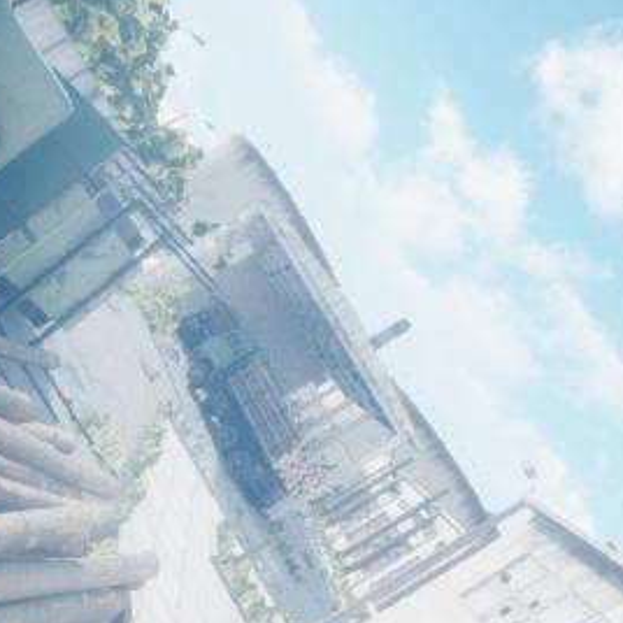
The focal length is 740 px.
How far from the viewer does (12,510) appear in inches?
291

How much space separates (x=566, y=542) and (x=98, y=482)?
13.4 meters

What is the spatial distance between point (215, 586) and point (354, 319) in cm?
2025

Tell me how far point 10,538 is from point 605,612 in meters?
14.1

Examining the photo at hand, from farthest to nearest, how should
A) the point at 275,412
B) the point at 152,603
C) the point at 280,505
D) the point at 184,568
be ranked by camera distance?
the point at 280,505 > the point at 275,412 > the point at 184,568 > the point at 152,603

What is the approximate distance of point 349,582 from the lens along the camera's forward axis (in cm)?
7384

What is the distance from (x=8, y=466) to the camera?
307 inches

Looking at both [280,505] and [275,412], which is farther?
[280,505]

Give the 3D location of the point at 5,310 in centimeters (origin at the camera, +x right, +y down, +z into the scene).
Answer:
(-549, -5, 1267)

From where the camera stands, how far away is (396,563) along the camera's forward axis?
72432 mm

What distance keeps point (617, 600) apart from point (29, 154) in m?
14.8

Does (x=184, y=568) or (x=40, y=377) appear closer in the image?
(x=40, y=377)

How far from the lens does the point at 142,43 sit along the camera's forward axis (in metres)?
47.7

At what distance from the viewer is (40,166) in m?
8.95

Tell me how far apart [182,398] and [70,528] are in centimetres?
2513

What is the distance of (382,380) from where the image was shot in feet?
124

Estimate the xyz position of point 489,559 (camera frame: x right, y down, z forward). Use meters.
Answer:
(4.29, 6.14, 21.48)

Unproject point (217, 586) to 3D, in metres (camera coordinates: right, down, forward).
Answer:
(-2.50, 6.50, 19.11)

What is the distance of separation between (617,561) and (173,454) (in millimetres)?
11703

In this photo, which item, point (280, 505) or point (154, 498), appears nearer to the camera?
point (154, 498)

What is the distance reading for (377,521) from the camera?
85.8m

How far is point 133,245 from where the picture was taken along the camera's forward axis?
576 inches

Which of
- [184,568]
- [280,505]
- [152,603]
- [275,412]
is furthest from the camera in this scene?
[280,505]
